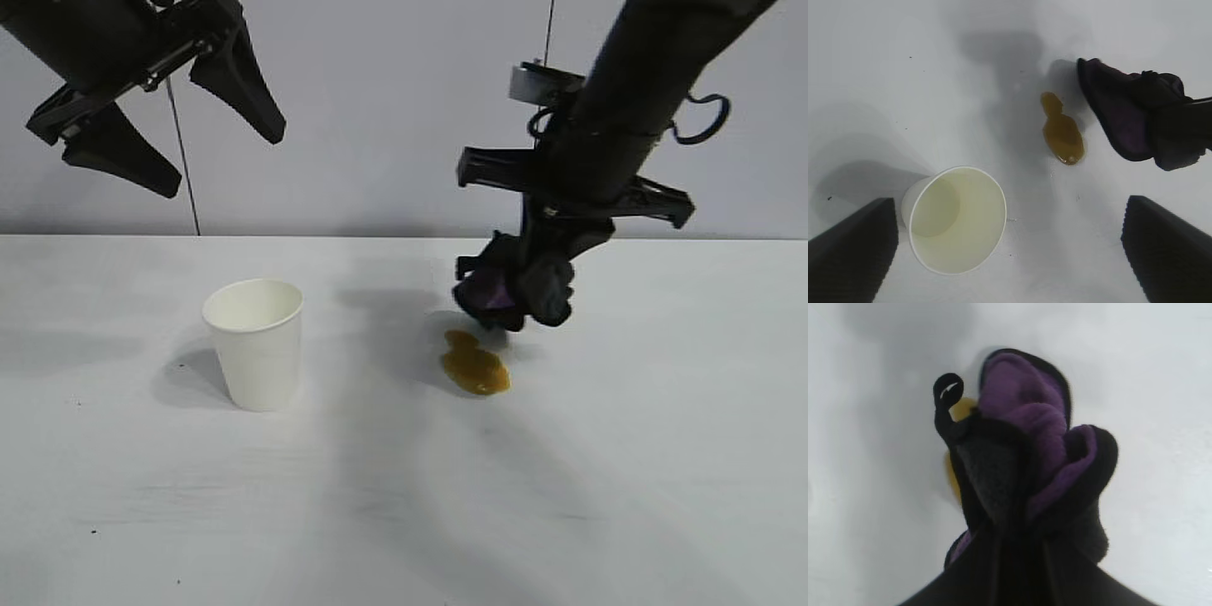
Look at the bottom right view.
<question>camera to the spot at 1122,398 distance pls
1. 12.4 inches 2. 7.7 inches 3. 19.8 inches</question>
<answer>2</answer>
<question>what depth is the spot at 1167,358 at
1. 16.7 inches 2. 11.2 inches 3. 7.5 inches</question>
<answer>3</answer>
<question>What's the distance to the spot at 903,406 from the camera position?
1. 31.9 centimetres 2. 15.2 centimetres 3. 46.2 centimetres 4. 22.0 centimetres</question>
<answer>4</answer>
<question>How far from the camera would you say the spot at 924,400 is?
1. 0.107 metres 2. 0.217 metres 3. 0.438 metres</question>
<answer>2</answer>
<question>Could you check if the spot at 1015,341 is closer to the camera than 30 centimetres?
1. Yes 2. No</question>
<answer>1</answer>
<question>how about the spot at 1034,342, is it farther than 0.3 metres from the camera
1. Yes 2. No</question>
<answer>2</answer>
